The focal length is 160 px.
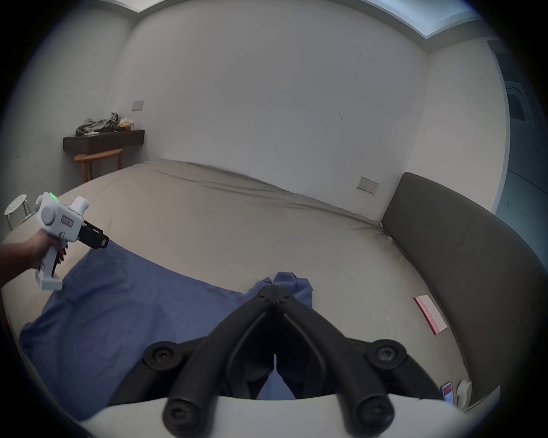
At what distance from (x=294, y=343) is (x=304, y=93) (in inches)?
49.34

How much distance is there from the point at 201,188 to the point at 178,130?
2.368ft

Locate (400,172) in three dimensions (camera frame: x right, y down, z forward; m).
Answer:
(1.027, -0.377, 1.022)

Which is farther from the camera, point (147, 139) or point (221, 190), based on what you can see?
point (147, 139)

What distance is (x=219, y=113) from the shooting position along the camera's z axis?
0.993 meters

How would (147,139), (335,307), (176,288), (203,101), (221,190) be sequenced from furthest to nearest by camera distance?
(147,139)
(203,101)
(221,190)
(335,307)
(176,288)

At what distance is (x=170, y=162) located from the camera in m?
1.085

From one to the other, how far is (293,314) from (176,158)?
1.486 meters

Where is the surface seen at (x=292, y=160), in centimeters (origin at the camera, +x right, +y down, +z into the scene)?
(13.6, -42.0, 110.8)

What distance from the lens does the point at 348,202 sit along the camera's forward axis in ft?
3.915

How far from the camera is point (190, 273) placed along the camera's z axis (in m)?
0.358

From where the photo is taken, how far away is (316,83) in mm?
841

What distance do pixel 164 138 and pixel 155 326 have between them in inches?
57.28

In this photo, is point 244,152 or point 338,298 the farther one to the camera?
point 244,152

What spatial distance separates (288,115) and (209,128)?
0.595 m

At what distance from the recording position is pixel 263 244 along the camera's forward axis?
554 millimetres

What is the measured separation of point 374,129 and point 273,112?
749 mm

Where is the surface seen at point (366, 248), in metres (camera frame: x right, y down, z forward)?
(0.482, 0.152, 0.745)

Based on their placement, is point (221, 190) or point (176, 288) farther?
point (221, 190)

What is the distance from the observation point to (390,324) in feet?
1.144

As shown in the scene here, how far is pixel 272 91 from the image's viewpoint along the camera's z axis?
0.901 m

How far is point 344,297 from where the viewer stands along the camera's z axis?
0.424m

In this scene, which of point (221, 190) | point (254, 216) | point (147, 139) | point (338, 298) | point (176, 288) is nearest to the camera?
point (176, 288)
